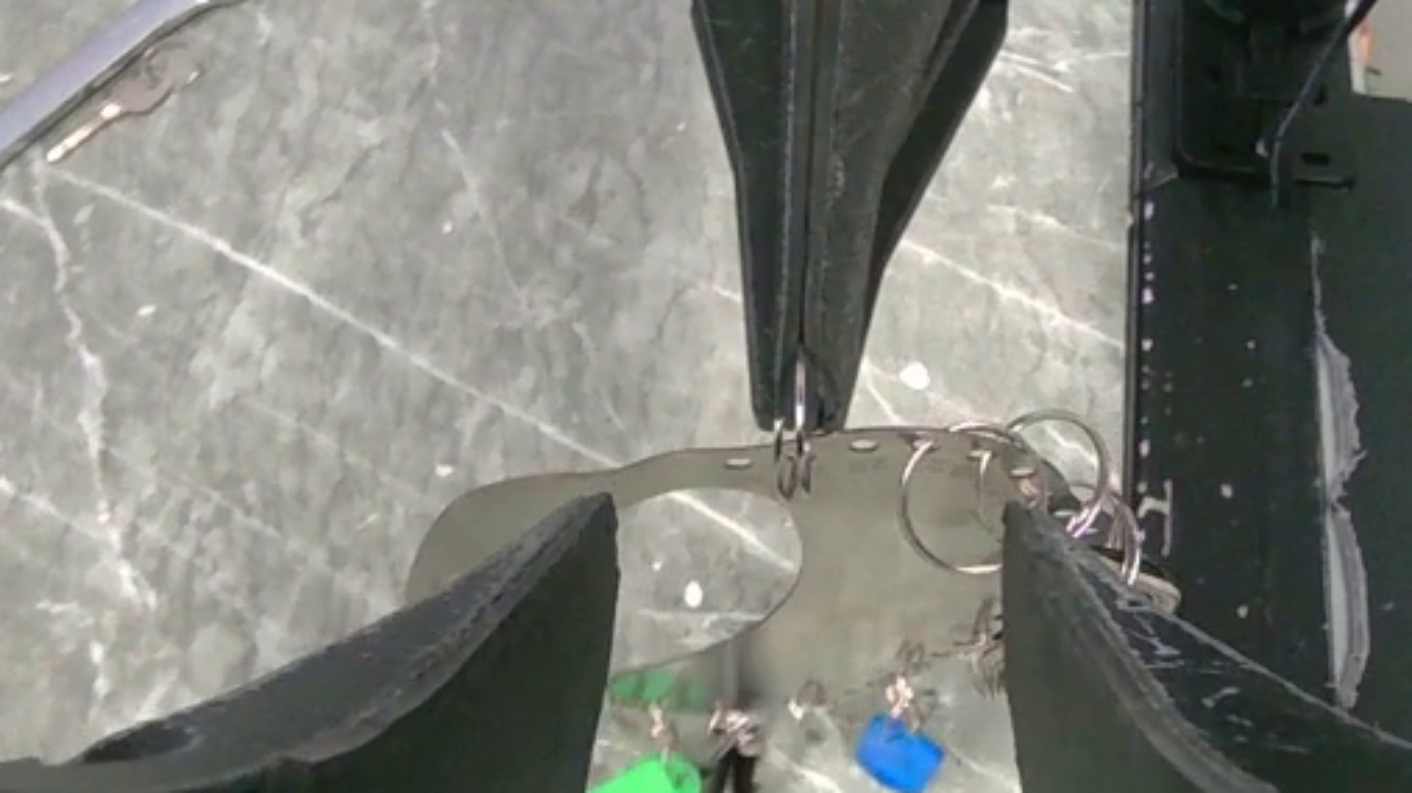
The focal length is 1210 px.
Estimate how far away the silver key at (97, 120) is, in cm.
45.7
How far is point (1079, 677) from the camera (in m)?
0.097
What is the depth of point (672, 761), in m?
0.346
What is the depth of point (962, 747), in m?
0.358
